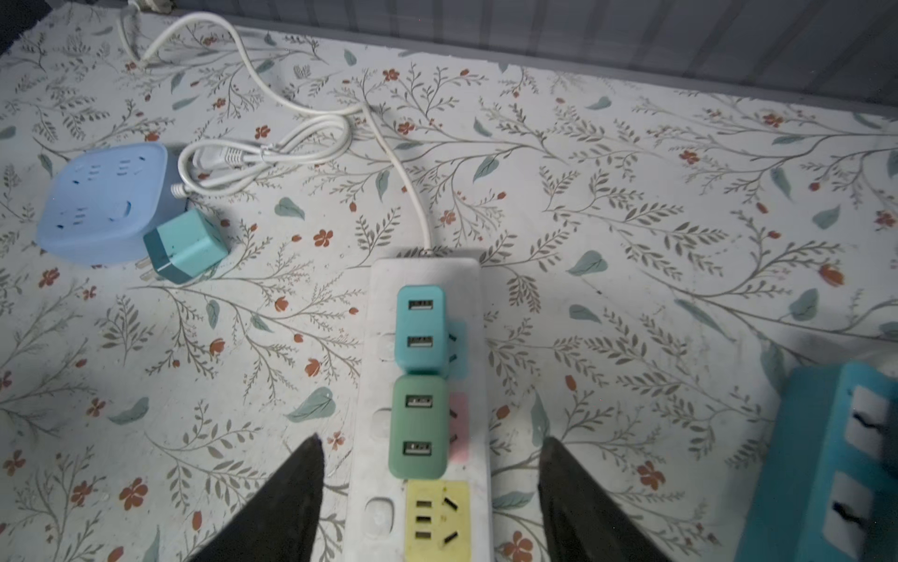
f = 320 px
**Which has fewer pixel columns between it and the image's left edge: the teal socket block located at [185, 244] or the white power strip?**
the teal socket block

**If the teal socket block located at [185, 244] were pushed straight away from the white power strip, which way would it move from the camera's view, left or right?**
left

